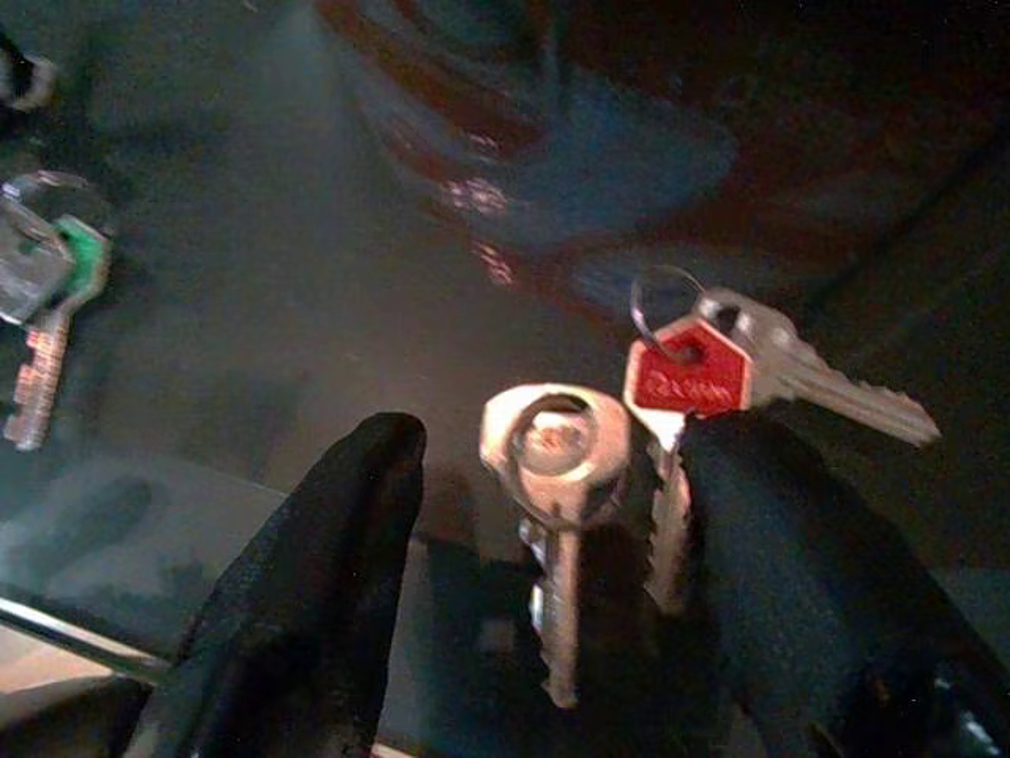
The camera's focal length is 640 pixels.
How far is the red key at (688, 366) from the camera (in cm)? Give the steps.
Real size ~ 2.0 cm
Edge pixels: (628, 366), (750, 366)
Apparent size = 750 - 628 = 122 px
Depth = focal length * real size / apparent size = 640 * 2.0 / 122 = 10.5 cm
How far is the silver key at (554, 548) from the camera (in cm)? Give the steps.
Real size ~ 4.9 cm
Edge pixels: (554, 384), (554, 701)
Apparent size = 701 - 384 = 317 px
Depth = focal length * real size / apparent size = 640 * 4.9 / 317 = 9.9 cm
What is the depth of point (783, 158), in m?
0.130
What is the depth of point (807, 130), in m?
0.131
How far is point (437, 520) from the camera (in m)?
0.115
